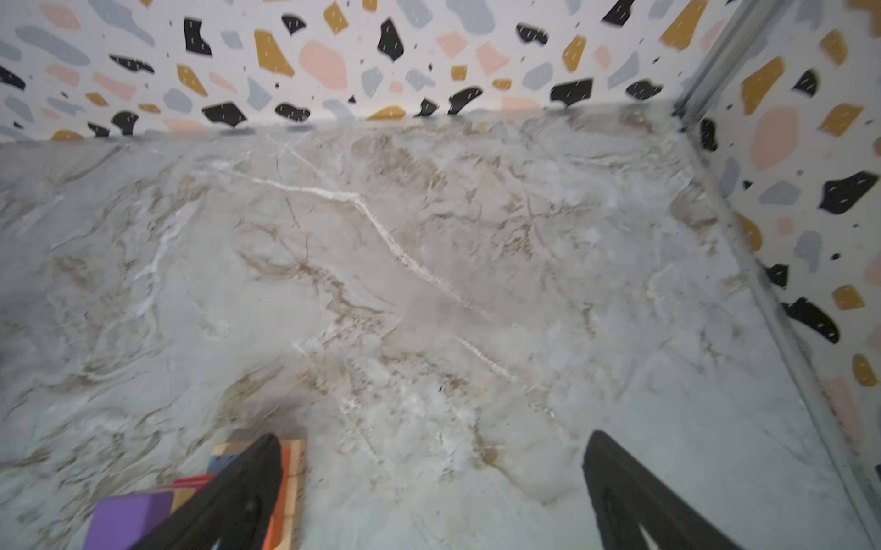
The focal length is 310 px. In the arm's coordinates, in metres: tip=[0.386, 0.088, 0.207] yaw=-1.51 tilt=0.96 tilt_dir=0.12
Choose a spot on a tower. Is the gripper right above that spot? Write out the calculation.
Tower: at (129, 520)
Where the gripper would land: (449, 448)
Gap right in the picture ≈ -0.157 m
Gap up in the picture ≈ -0.028 m
Picture right, in the arm's axes = (cos(yaw), sin(yaw)) = (cos(-1.51), sin(-1.51)) = (0.061, -0.998)
Picture up, in the arm's axes = (-sin(yaw), cos(yaw)) = (0.998, 0.061)
Move = gap right · picture right + gap up · picture up = -0.157 · (0.061, -0.998) + (-0.028) · (0.998, 0.061) = (-0.038, 0.155) m
New position = tip + move = (0.386, 0.088) + (-0.038, 0.155) = (0.348, 0.243) m
Length of the move = √((-0.038)² + 0.155²) = 0.160 m
Lined up (within 0.02 m)? 0.160 ≥ 0.02, so no
